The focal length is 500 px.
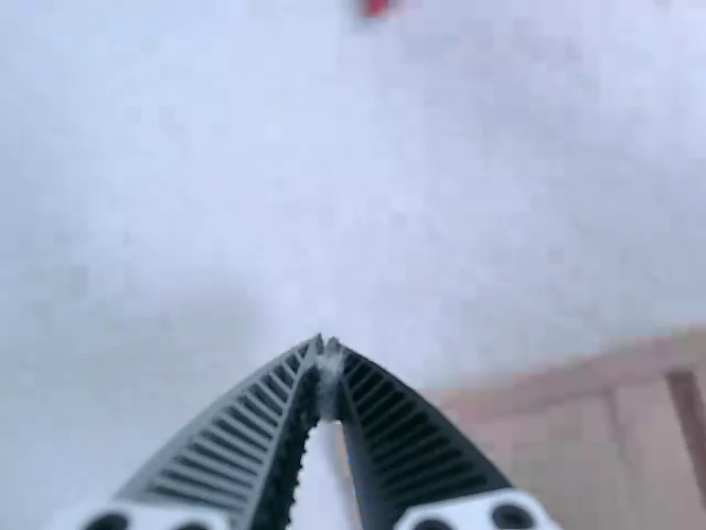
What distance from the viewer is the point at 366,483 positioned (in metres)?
0.09

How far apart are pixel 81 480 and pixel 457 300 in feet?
0.45

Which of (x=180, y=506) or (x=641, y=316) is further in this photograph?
(x=641, y=316)

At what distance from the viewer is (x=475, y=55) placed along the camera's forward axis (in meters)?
0.17

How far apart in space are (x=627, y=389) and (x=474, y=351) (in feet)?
0.17

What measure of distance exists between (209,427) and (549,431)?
0.384 ft

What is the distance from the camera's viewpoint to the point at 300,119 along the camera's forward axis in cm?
16.6

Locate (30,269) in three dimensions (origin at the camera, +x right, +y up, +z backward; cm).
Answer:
(-10.8, -0.1, -16.7)

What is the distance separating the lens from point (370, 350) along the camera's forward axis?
0.17 m

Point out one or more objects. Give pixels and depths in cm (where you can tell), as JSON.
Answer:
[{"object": "red triangle", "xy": [375, 8]}, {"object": "tray", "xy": [618, 399], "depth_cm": 16.3}]

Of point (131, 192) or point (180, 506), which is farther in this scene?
point (131, 192)

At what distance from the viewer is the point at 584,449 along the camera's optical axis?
16.3cm

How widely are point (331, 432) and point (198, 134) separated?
0.11 meters

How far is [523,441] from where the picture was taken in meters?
0.16

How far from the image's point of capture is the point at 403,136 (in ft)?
0.54

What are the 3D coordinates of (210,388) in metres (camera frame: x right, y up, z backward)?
(-0.047, -0.041, -0.166)

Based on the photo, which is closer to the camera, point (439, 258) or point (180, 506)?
point (180, 506)

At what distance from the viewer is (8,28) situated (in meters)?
0.17
